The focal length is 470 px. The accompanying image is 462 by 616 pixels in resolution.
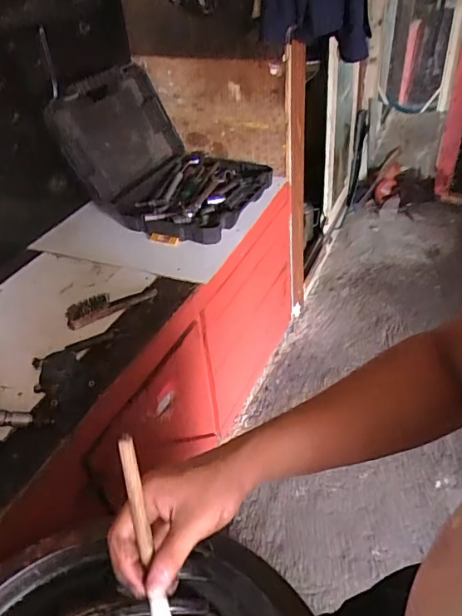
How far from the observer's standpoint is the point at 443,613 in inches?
11.60

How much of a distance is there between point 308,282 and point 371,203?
790 mm

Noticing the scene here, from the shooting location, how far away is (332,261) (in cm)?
223.2

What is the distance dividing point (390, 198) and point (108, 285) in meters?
1.84

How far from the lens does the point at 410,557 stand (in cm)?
122.1

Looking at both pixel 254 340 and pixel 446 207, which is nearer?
pixel 254 340

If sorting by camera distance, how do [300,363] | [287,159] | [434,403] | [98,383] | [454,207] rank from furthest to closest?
1. [454,207]
2. [300,363]
3. [287,159]
4. [98,383]
5. [434,403]

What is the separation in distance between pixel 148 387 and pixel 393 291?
4.564 ft

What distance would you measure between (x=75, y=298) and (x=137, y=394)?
0.32 m

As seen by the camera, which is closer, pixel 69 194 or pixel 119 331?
pixel 119 331

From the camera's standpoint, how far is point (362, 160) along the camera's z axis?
8.174 ft

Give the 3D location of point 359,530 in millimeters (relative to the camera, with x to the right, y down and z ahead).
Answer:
(367, 635, 1348)

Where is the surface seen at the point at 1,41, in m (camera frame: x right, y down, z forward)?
(-0.550, -0.638, 1.131)

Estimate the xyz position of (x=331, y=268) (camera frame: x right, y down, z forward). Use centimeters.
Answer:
(46.5, -18.3, 219.3)

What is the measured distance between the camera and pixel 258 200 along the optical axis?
137.4 cm

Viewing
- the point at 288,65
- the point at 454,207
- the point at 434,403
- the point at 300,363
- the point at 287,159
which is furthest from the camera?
the point at 454,207

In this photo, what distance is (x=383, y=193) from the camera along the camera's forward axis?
2528 millimetres

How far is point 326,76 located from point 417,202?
0.91m

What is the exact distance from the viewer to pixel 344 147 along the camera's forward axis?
2270 mm

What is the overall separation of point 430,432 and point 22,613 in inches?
18.23

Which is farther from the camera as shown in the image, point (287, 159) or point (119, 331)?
point (287, 159)

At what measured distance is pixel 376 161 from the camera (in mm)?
2732

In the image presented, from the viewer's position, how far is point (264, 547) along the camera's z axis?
4.318ft
